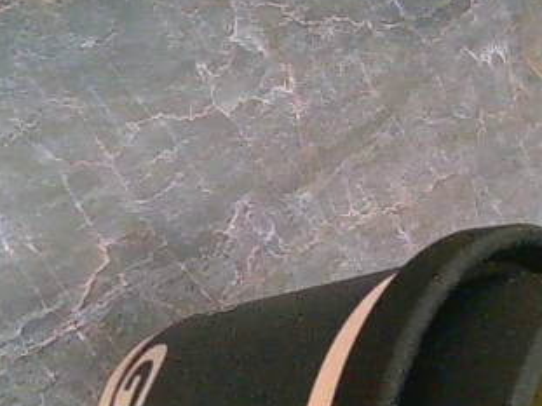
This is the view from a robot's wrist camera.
<question>Tell me: the spot at (121, 183) or the spot at (433, 265), which is nearer the camera? Reply in plain English.</question>
<answer>The spot at (433, 265) is nearer the lens.</answer>
<question>How far away does the spot at (105, 168) sit from the point where this was shot (cm)? Roughly is fine. Reply in plain English.</question>
<answer>About 19 centimeters.</answer>
<question>Can you tell how far the spot at (490, 352) is from the camera (cm)? Roughly is fine. Reply in plain English.</question>
<answer>Its depth is about 9 centimeters.</answer>
<question>Is the spot at (103, 255) set back farther from the camera than the spot at (298, 143)? Reply YES or NO.</question>
<answer>NO</answer>
